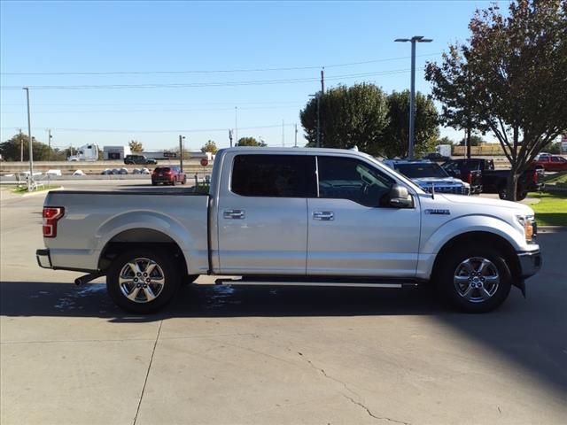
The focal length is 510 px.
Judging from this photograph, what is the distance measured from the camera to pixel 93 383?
4090mm

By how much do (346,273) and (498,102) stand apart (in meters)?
11.6

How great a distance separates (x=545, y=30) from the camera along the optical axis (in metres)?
14.2

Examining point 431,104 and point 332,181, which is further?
point 431,104

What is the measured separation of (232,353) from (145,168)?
69719mm

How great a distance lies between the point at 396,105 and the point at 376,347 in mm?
46255

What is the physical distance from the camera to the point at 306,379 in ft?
13.5

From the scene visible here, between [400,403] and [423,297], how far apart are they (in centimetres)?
316

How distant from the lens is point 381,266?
5742 mm

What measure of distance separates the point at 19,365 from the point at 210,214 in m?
2.36

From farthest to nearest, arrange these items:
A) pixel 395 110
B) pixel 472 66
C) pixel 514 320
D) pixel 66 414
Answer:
pixel 395 110 > pixel 472 66 > pixel 514 320 > pixel 66 414

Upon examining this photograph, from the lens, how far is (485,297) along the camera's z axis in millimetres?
5801

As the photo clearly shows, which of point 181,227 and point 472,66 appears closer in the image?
point 181,227

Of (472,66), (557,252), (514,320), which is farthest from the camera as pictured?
(472,66)

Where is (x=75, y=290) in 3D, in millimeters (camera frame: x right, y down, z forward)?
(-2929, 1106, 7145)

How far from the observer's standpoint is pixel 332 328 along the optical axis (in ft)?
17.7

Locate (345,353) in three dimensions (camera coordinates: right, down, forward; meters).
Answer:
(0.57, 1.30, 4.66)

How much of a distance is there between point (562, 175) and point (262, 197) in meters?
38.5

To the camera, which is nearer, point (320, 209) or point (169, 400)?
point (169, 400)

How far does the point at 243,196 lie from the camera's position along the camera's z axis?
5746mm

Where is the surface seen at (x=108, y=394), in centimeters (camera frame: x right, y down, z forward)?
(-135, 140, 391)

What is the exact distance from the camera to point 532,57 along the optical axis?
14234mm

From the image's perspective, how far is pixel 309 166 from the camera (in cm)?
585
